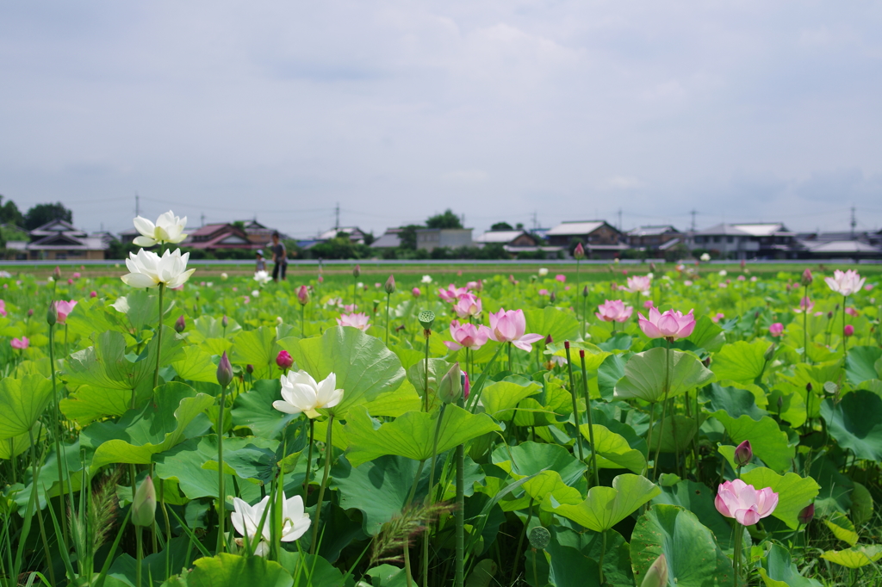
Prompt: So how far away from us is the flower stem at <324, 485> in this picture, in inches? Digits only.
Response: 68

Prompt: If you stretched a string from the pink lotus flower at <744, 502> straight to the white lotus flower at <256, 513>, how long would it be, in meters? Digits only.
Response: 1.36

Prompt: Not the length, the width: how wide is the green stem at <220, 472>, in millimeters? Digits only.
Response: 9

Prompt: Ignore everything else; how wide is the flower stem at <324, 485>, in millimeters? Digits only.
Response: 10

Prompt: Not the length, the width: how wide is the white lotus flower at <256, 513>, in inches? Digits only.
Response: 8

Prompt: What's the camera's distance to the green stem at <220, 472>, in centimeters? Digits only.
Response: 177

